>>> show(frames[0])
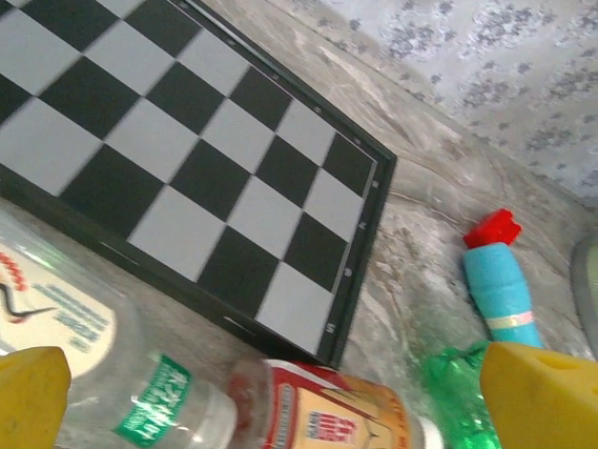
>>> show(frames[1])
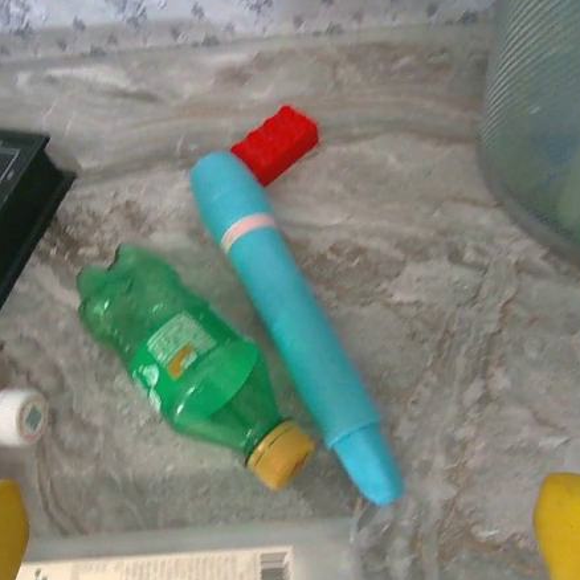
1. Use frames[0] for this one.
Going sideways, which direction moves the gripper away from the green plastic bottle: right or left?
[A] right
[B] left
B
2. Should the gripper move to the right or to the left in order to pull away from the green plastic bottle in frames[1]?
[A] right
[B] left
A
